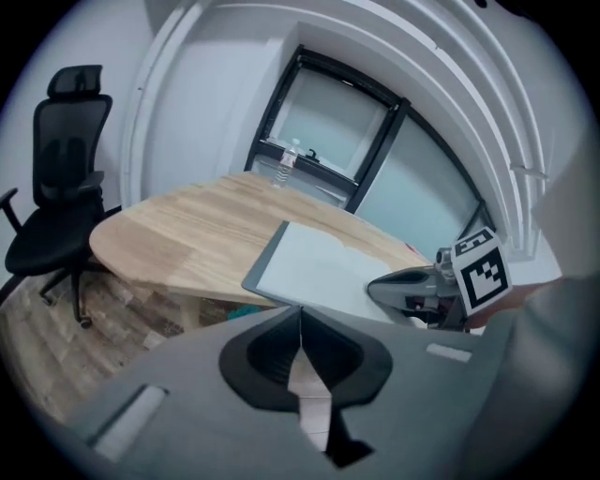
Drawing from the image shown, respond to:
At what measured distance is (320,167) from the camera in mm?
1049

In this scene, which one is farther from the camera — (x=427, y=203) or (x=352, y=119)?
(x=427, y=203)

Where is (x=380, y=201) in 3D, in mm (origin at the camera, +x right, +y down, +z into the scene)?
(755, -345, 1202)

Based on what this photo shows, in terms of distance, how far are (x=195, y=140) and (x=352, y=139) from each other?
3.776 ft

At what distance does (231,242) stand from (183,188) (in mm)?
222

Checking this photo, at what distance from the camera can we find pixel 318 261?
0.789 ft

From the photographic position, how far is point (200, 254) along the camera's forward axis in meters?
0.156

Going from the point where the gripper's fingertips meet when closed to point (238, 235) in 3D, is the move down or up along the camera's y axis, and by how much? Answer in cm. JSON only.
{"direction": "up", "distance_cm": 5.7}

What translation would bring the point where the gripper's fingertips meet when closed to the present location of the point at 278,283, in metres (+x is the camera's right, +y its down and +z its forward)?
(-0.033, 0.003, 0.059)

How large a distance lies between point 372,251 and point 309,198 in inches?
16.89

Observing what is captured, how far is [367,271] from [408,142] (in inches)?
55.40

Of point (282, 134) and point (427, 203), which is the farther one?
point (427, 203)

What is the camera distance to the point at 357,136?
3.148 ft

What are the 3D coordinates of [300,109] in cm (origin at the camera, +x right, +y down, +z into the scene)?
(0.7, -100.4, 87.9)

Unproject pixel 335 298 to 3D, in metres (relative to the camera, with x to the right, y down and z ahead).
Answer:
(0.047, 0.080, 0.175)

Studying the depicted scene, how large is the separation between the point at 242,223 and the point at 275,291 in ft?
0.502

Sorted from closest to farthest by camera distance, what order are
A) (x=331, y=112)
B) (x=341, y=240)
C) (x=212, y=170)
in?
(x=341, y=240)
(x=212, y=170)
(x=331, y=112)

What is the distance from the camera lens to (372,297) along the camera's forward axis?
20.2cm

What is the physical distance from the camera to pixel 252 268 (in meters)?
0.176

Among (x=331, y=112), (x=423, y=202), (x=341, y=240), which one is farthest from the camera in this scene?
(x=423, y=202)

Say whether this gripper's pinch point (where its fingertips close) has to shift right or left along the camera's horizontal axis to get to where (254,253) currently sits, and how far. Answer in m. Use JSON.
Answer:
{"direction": "left", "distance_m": 0.074}

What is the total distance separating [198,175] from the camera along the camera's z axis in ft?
2.627

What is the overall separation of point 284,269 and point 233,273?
0.068 m

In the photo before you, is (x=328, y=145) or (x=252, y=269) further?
(x=328, y=145)

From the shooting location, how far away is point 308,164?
3.413ft

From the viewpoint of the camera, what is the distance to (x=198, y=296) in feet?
0.398

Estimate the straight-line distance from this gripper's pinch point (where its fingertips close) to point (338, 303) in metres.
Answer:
0.074
